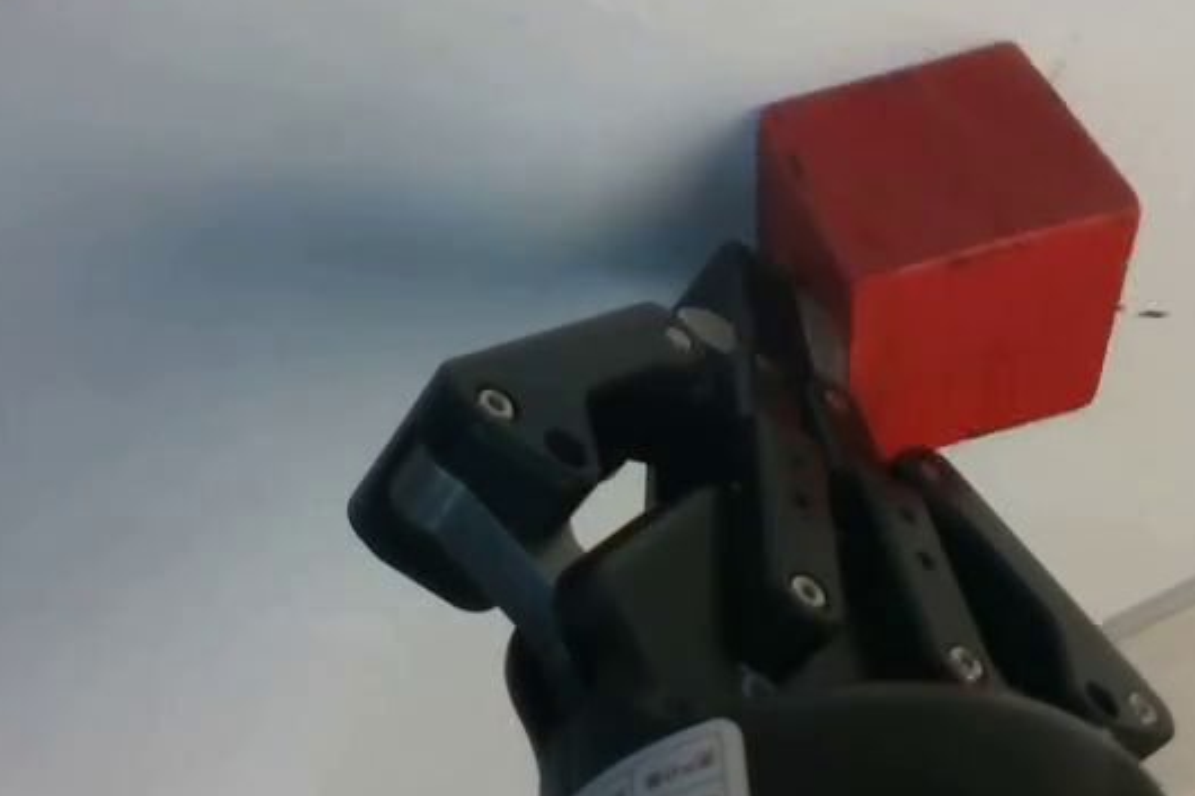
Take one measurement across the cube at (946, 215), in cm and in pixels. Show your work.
True span ≈ 7.0 cm
Edge pixels: (907, 69), (1004, 428)
Apparent span = √((1004 - 907)² + (428 - 69)²) = 372 px
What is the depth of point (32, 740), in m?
0.359
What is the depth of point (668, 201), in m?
0.271
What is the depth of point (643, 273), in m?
0.284
